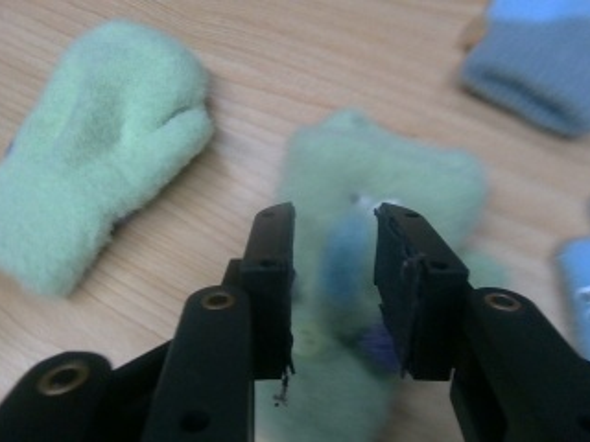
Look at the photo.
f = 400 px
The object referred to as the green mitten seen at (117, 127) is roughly 10.8 centimeters long.
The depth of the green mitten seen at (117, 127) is 15.1 centimeters.
